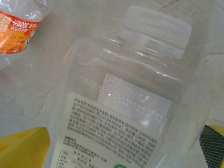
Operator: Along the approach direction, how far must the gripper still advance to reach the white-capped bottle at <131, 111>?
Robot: 0.04 m
